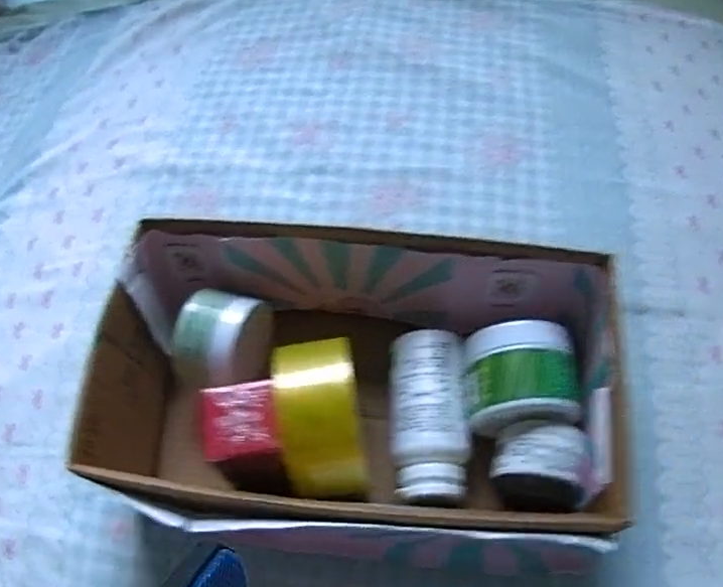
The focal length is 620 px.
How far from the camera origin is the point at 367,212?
1.667ft

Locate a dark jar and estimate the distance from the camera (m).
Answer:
[540, 463], 0.336 m

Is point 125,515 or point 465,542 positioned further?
point 125,515

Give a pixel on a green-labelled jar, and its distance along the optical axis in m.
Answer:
(522,373), 0.352 m

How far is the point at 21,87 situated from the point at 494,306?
2.238 ft

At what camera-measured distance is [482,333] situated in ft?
1.237

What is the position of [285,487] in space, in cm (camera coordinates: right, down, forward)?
(-4.6, 10.8, 34.1)

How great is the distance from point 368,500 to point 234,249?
183mm

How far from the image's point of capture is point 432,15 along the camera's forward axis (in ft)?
2.105

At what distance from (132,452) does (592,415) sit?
297mm

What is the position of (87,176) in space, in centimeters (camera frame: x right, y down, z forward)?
(-28.3, -12.2, 58.0)

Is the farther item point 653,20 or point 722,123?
point 653,20

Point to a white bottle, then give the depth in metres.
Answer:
(426, 413), 0.368 metres

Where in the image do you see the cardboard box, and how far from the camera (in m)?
(348, 508), 0.293 m

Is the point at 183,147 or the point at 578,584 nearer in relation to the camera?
the point at 578,584

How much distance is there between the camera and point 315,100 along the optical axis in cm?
58.9

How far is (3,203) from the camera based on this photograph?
22.97 inches

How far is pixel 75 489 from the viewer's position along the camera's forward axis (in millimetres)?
414

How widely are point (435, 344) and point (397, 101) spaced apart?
0.285 metres

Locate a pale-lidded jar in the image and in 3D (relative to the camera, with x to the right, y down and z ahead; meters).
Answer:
(223, 332), at (-0.088, 0.023, 0.385)

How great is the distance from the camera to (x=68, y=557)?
0.387 meters

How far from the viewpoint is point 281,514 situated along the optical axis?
307mm

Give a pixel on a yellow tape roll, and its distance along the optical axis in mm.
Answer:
(318, 413), 329 mm
